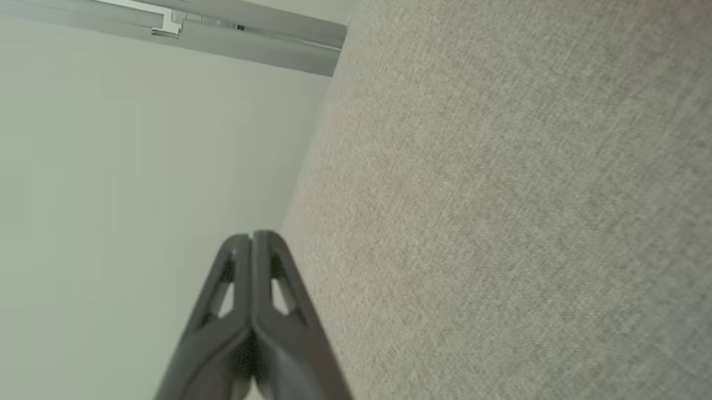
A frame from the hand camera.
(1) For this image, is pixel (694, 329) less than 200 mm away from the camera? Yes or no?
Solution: yes
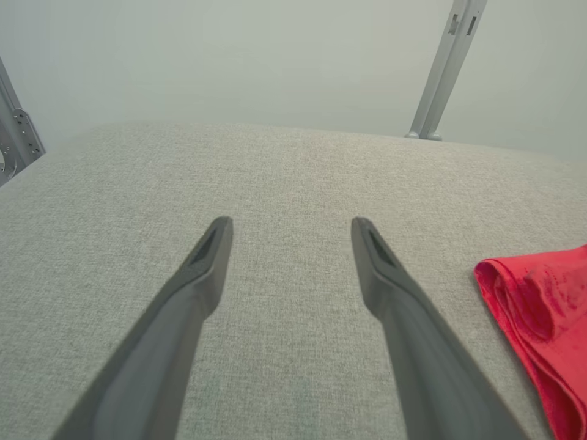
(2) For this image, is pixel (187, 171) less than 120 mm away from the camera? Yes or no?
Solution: no
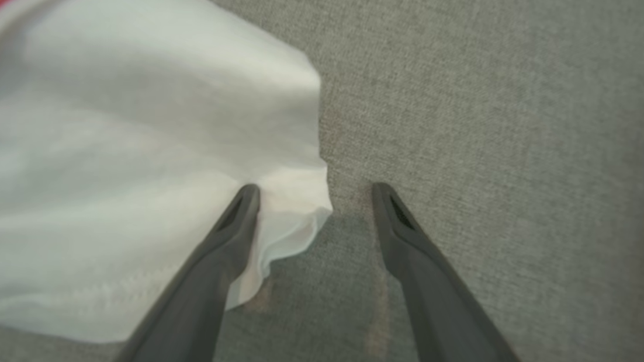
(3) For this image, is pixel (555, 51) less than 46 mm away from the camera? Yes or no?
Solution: no
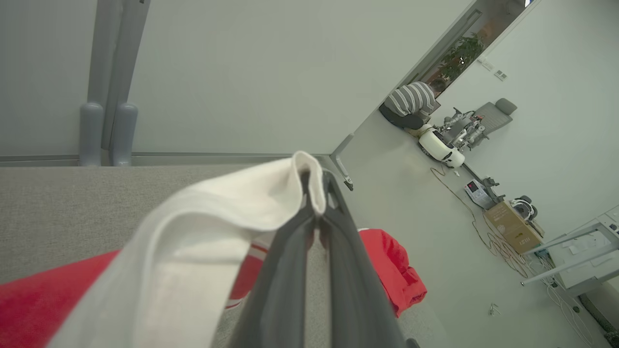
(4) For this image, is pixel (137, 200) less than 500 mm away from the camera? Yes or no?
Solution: yes
